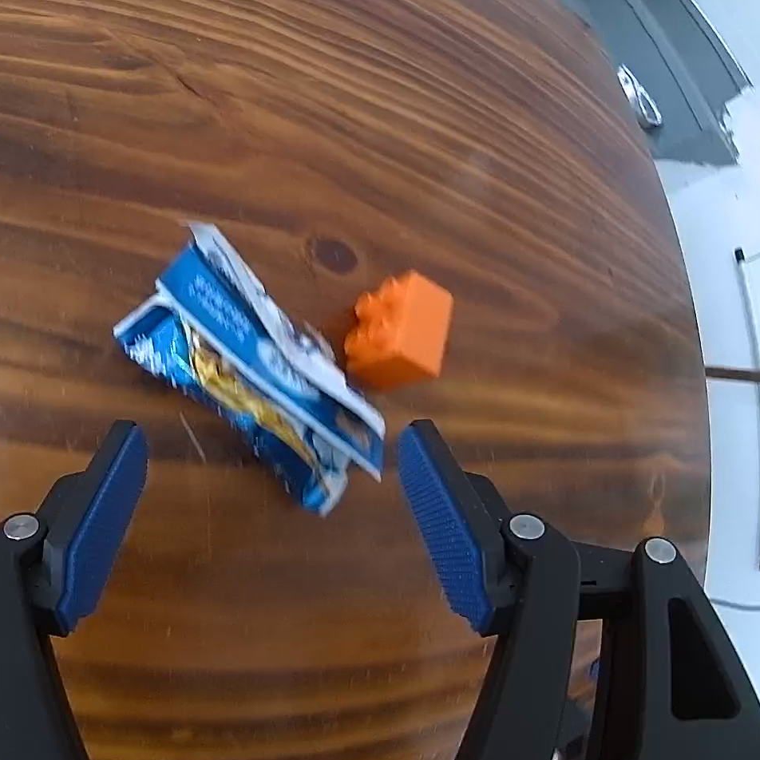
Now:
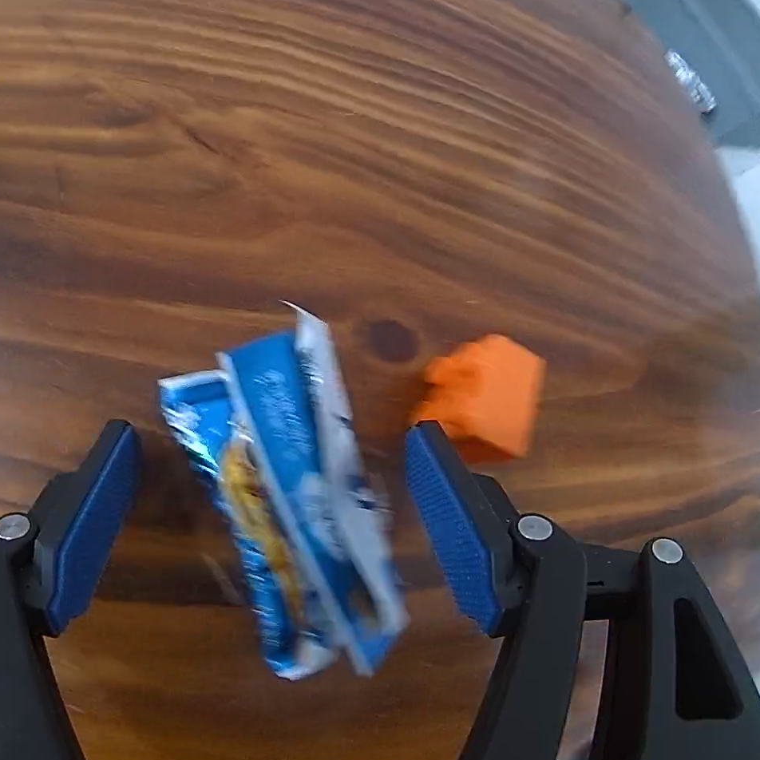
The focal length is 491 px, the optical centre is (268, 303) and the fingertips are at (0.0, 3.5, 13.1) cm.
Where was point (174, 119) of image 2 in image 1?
[168, 68]
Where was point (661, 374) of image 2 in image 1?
[580, 328]
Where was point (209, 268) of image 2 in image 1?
[192, 183]
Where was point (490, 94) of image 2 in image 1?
[441, 81]
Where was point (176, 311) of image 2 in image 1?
[165, 214]
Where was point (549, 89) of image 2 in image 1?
[498, 85]
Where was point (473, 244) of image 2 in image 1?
[410, 192]
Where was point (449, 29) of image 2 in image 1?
[408, 22]
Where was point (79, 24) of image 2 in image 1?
out of view
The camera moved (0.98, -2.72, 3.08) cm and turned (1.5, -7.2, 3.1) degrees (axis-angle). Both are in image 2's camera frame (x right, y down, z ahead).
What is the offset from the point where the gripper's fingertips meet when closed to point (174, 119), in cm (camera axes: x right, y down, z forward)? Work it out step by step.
In image 1: (168, 68)
Lens distortion: too large to triangulate
Depth by eye ≈ 16.1 cm
Right of the camera ≈ -3.3 cm
Down from the camera ≈ -6.4 cm
From the fingertips = (right, down, depth) - fingertips = (-3.3, -6.4, 16.1) - (0.0, 3.5, 13.1) = (-3.3, -9.9, 3.0) cm
Between the fingers? no
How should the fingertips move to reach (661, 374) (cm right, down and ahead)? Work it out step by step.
In image 1: (580, 328)
Lens distortion: too large to triangulate
Depth by eye ≈ 18.6 cm
Right of the camera ≈ 19.7 cm
Down from the camera ≈ 3.6 cm
From the fingertips = (right, down, depth) - fingertips = (19.7, 3.6, 18.6) - (0.0, 3.5, 13.1) = (19.7, 0.1, 5.5) cm
Between the fingers? no
